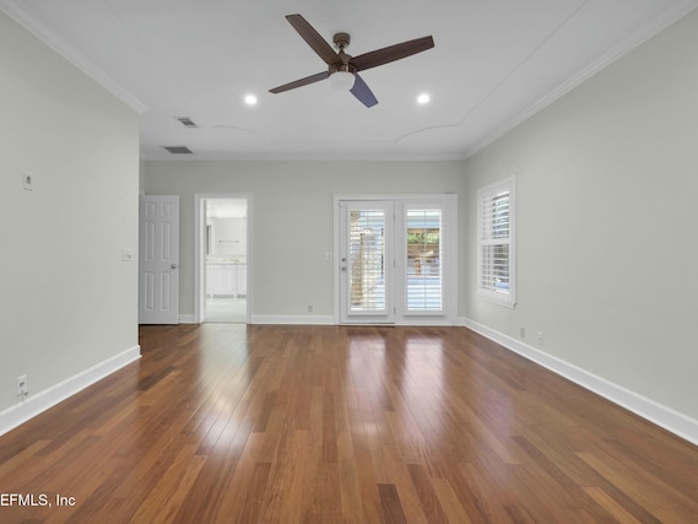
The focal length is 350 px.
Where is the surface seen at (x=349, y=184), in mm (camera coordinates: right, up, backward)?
(-11, 1240, -5627)

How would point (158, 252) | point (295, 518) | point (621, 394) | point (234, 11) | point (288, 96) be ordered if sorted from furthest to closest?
point (158, 252)
point (288, 96)
point (621, 394)
point (234, 11)
point (295, 518)

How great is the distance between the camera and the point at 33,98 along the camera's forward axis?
7.71 feet

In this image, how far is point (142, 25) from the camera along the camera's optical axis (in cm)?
242

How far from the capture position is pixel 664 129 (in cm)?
246

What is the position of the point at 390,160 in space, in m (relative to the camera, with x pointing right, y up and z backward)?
(0.66, 1.63, -5.66)

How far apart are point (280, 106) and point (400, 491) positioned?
11.8 ft

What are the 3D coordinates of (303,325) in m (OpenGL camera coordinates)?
(-0.72, -1.00, -5.49)

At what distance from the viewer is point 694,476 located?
6.03ft

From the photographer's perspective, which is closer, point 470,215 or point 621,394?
point 621,394

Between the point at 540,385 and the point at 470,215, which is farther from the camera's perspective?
the point at 470,215

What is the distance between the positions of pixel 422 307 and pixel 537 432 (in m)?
3.45

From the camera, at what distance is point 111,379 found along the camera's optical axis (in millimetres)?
3004

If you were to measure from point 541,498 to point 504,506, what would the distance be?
0.20m

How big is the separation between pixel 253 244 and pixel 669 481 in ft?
16.5

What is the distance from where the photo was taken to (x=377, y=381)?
3.11 meters

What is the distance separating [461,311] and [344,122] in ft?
11.2

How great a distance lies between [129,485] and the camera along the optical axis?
1.61 metres

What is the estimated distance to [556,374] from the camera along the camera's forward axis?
340cm

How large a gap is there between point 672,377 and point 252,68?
3.87 meters

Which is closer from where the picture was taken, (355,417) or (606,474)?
(606,474)

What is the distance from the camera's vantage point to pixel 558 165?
11.5ft

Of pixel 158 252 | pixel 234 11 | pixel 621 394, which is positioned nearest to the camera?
pixel 234 11
